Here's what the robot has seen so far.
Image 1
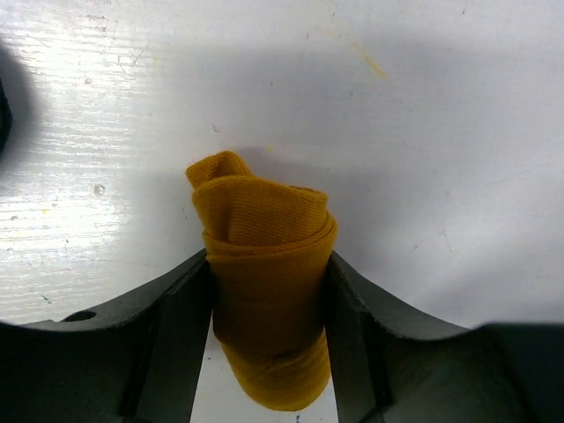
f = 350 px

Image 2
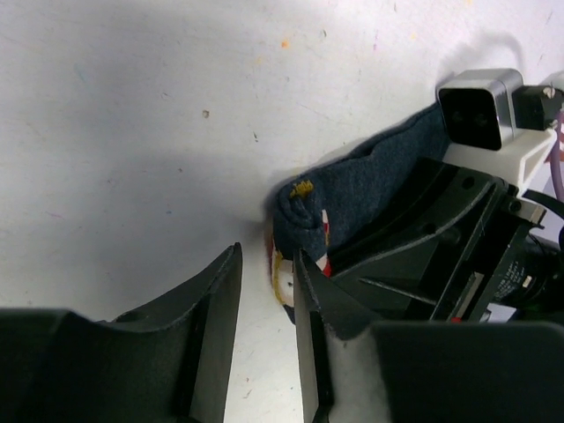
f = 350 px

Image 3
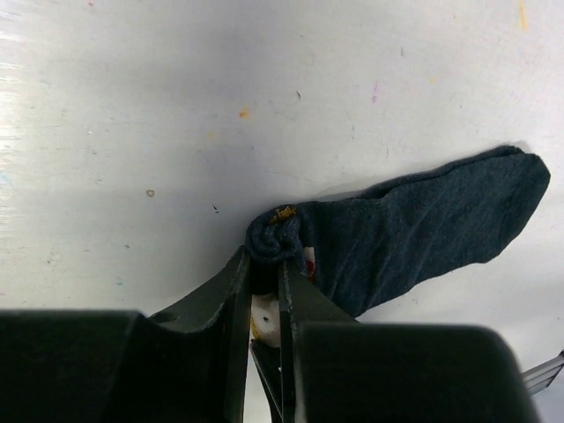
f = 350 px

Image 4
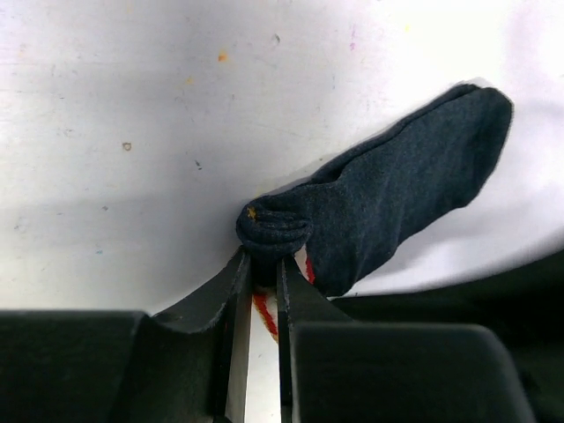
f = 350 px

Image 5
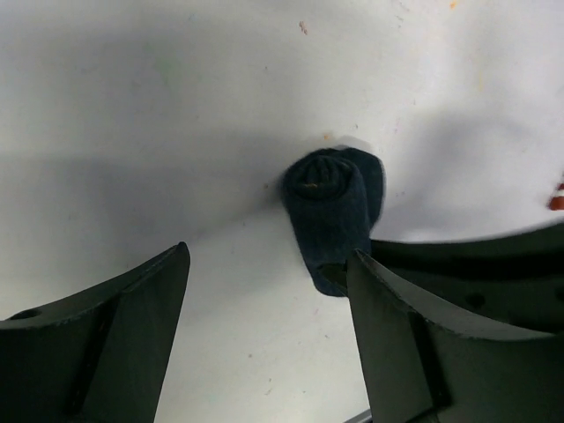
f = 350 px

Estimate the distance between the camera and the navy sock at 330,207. 0.172 m
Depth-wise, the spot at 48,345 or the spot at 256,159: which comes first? the spot at 48,345
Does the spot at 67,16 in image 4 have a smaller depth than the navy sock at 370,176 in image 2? yes
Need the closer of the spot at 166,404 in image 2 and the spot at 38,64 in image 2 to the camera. the spot at 166,404 in image 2
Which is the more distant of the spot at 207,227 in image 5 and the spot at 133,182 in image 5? the spot at 207,227 in image 5
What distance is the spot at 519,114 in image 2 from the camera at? 0.194 m
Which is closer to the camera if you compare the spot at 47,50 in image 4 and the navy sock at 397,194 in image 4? the spot at 47,50 in image 4
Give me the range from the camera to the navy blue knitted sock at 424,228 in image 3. 0.193 m
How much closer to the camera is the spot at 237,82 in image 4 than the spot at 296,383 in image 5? 0.170 m
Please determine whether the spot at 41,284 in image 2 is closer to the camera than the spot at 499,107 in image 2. yes
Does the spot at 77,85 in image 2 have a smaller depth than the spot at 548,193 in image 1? yes
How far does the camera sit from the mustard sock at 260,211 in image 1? 0.112 m
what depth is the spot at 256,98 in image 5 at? 0.154 m
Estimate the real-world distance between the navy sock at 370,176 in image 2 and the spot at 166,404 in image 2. 0.159 m
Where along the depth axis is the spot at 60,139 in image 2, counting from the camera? 0.101 m
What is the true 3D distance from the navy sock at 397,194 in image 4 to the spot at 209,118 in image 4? 0.110 m
